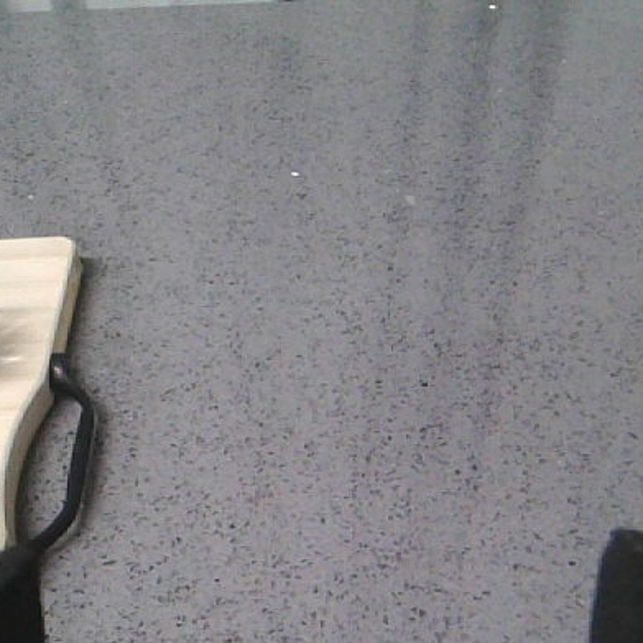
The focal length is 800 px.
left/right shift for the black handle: left by 11.1 centimeters
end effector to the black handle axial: 23.2 centimeters
